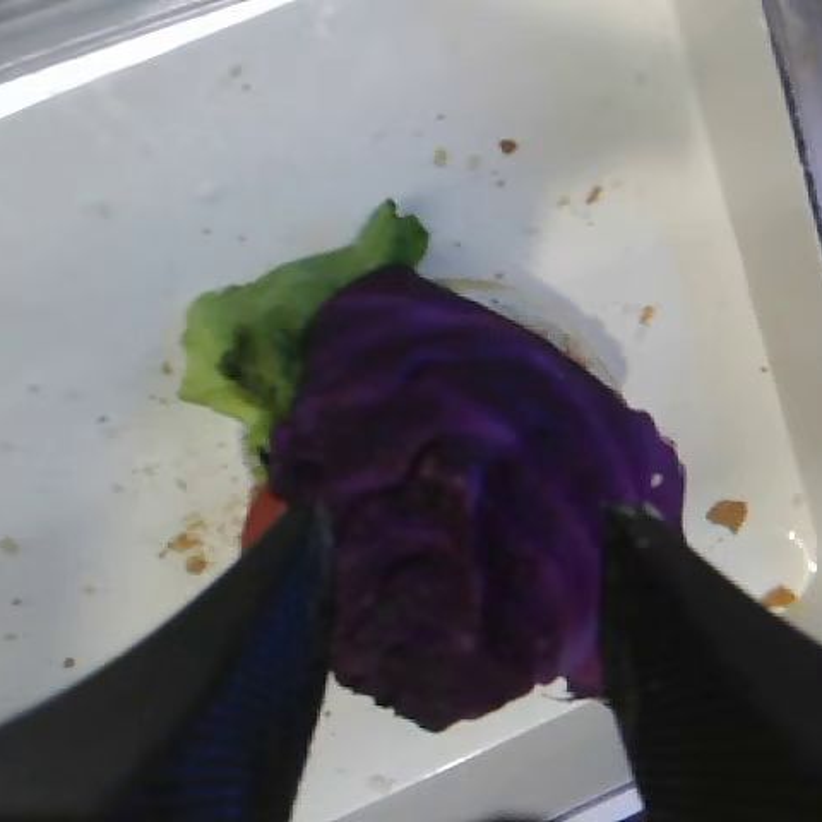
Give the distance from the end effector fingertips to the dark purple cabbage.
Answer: 3.8 cm.
